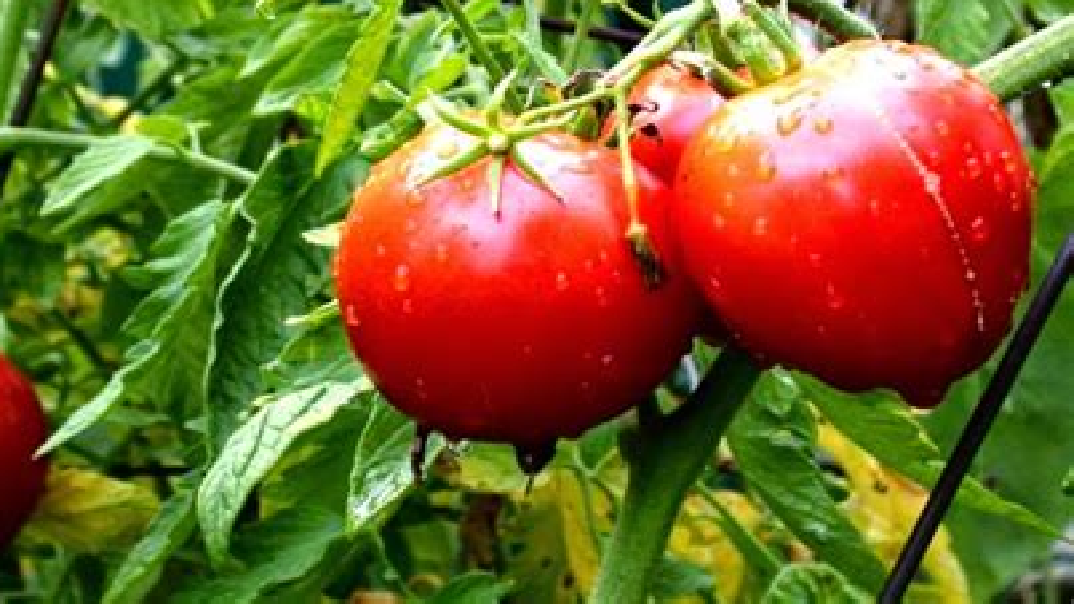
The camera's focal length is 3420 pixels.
Lengthwise, the cluster of tomatoes at (x=730, y=228) comes in at around 0.134 m.
From the look of it, the red ripe tomato at (x=508, y=292) is 0.663 m from the camera.
The red ripe tomato at (x=508, y=292) is roughly 0.071 m across.
Looking at the black metal stake at (x=6, y=161) and the cluster of tomatoes at (x=730, y=228), the one further back is the black metal stake.
